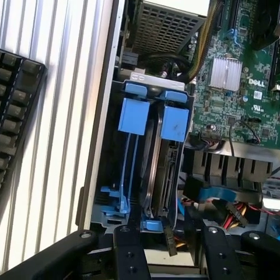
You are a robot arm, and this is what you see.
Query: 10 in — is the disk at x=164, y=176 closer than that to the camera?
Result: yep
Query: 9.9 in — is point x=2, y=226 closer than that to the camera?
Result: nope
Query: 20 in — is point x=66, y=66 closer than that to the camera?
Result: yep
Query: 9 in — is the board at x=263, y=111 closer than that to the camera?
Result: nope
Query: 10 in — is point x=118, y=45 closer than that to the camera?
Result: yep
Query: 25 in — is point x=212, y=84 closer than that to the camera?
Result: yep
